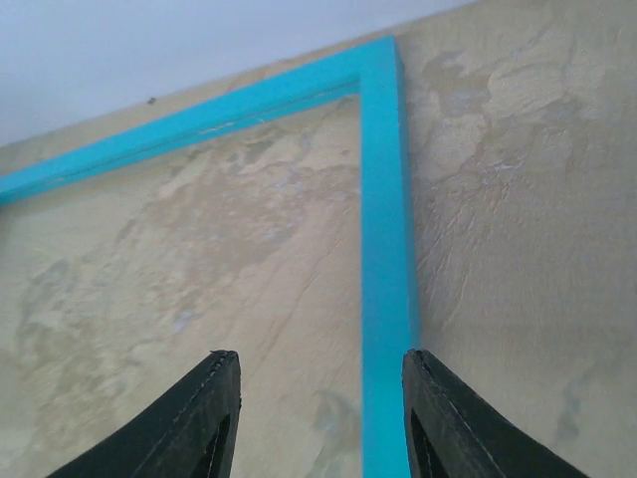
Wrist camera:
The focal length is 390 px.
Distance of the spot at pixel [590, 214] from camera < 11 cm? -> No.
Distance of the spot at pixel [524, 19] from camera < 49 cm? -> Yes.
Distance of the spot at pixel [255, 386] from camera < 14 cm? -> No.
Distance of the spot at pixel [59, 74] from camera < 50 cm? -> Yes.
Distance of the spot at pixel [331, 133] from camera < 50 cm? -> Yes.
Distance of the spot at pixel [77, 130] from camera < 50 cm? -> Yes.
